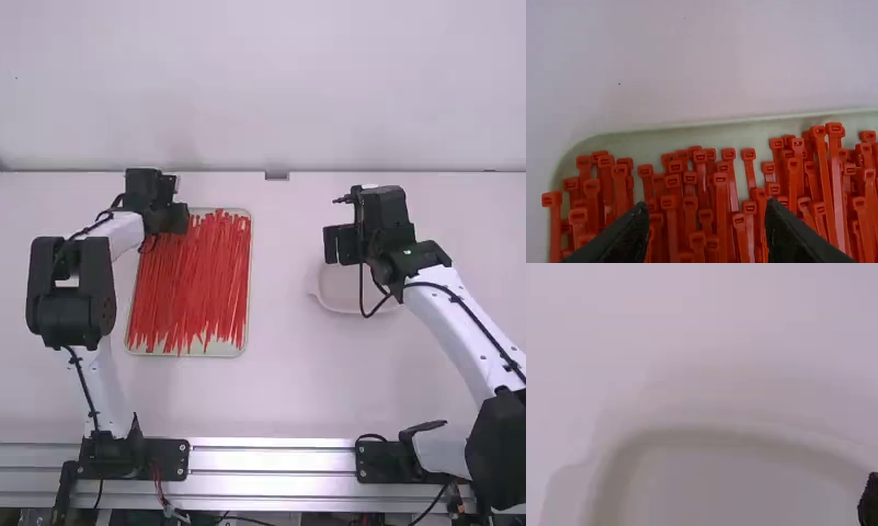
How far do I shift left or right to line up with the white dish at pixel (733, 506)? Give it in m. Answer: 0.04 m to the right
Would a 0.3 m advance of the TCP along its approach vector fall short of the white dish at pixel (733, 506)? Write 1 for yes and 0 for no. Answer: 0
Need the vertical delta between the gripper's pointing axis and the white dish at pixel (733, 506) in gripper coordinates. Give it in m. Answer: 0.14 m down
